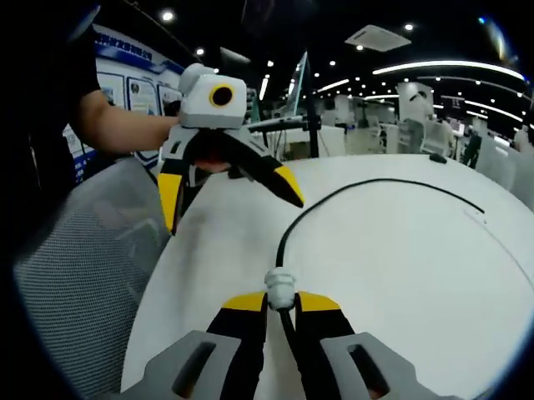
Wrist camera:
> Test: the gland width greater than 3 cm? Answer yes or no.
No
